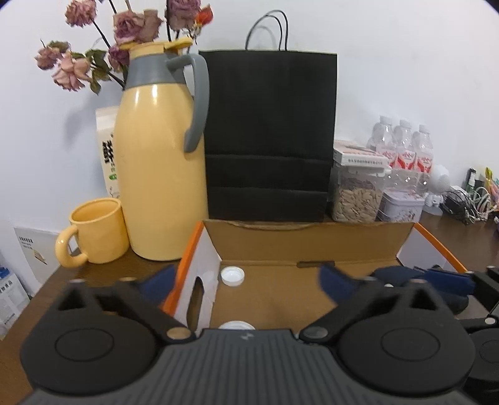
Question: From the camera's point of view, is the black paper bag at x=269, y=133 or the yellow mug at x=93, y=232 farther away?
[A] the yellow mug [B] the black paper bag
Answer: B

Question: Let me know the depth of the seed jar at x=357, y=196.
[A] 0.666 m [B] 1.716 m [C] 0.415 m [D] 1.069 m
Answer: C

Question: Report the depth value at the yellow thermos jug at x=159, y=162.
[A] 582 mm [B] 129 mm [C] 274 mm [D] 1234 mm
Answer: C

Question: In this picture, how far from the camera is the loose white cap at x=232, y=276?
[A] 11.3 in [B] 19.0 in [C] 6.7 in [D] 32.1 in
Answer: A

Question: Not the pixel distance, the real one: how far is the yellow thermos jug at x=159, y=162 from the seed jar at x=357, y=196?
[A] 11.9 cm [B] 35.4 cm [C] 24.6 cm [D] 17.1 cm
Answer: B

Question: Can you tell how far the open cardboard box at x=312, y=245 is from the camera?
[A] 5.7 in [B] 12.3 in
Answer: B

